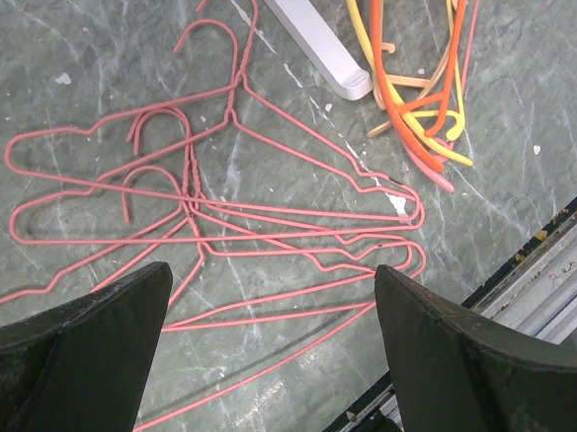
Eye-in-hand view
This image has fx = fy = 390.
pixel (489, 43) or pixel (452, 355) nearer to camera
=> pixel (452, 355)
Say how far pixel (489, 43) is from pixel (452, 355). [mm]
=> 455 mm
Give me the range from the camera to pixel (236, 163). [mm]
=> 390 mm
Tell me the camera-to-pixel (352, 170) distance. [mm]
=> 406 mm
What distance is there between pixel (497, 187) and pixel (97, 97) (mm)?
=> 428 mm
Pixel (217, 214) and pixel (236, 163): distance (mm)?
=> 55 mm
